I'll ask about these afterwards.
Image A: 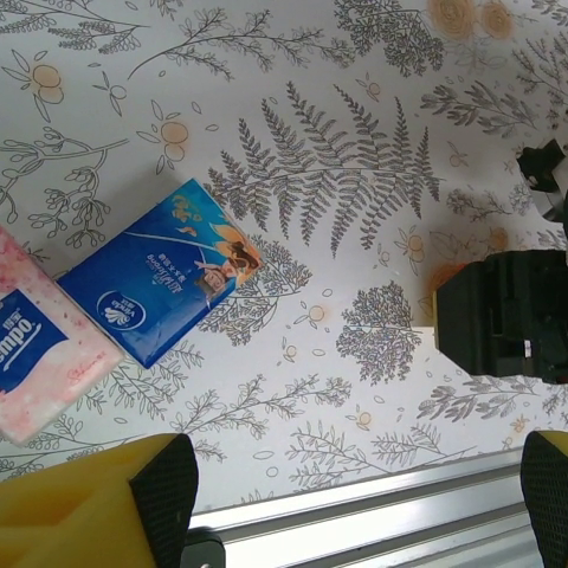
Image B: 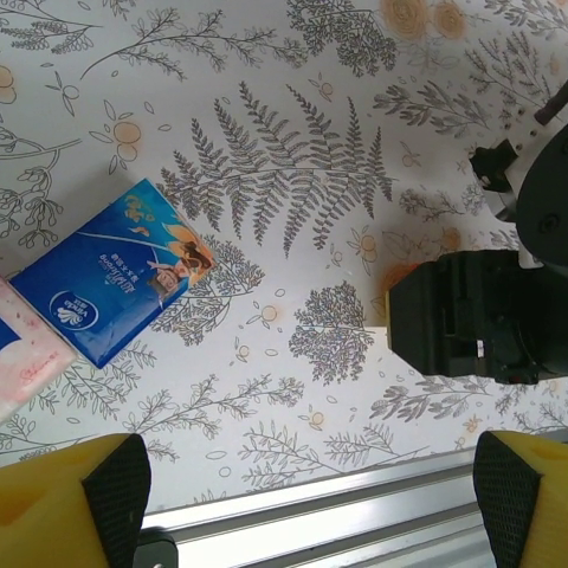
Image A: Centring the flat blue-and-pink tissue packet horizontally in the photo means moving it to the right.
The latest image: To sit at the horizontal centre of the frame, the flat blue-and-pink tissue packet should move right.
